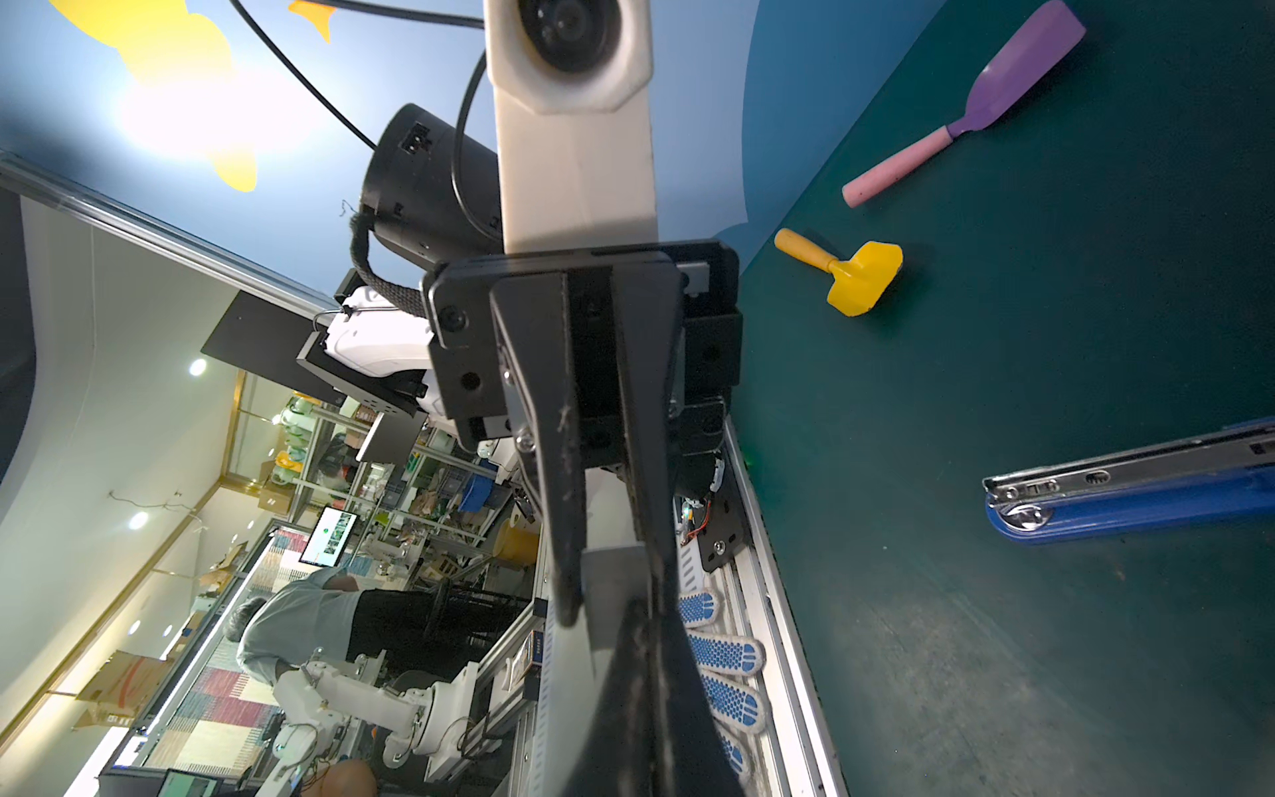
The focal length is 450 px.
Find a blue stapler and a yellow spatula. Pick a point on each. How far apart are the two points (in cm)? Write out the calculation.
Blue stapler: pixel (1149, 493), depth ≈ 21.7 cm
Yellow spatula: pixel (860, 275), depth ≈ 44.4 cm
Gap in the image plane ≈ 14.5 cm
Depth gap = 44.4 − 21.7 = 22.7 cm
Straight-line distance = √(gap in the image plane² + depth gap²) = √(14.5² + 22.7²) = 26.9 cm
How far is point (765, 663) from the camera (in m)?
0.376
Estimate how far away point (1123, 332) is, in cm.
25.9
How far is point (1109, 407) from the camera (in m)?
0.252
